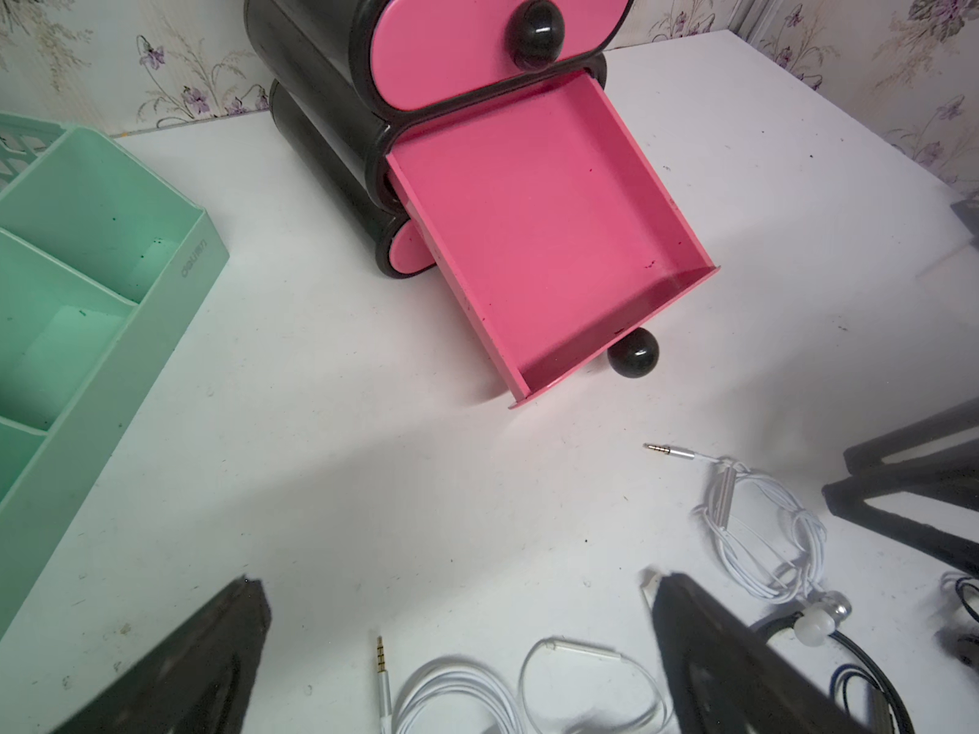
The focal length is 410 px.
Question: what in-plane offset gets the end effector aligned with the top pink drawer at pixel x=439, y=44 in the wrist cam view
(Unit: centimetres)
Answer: 1 cm to the left, 13 cm up

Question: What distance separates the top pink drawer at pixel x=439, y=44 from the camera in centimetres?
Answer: 20 cm

